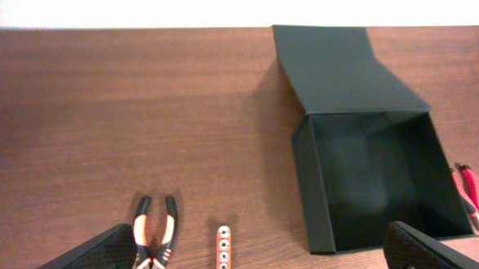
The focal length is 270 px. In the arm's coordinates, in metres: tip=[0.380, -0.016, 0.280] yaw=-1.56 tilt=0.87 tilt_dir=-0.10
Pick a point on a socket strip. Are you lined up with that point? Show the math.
Socket strip: pixel (223, 248)
Going straight down, the gripper lands at: (231, 251)
Error right in the picture ≈ -0.011 m
Error up in the picture ≈ 0.003 m
Picture right, in the arm's axes = (cos(yaw), sin(yaw)) = (cos(-1.56), sin(-1.56)) = (0.011, -1.000)
Picture up, in the arm's axes = (-sin(yaw), cos(yaw)) = (1.000, 0.011)
Move = error right * picture right + error up * picture up = -0.011 * (0.011, -1.000) + 0.003 * (1.000, 0.011) = (0.003, 0.011) m
Target = tip + move = (0.380, -0.016) + (0.003, 0.011) = (0.383, -0.005) m
Distance to move = sqrt(0.003^2 + 0.011^2) = 0.011 m
Lined up (within 0.02 m)? 0.011 < 0.02, so yes
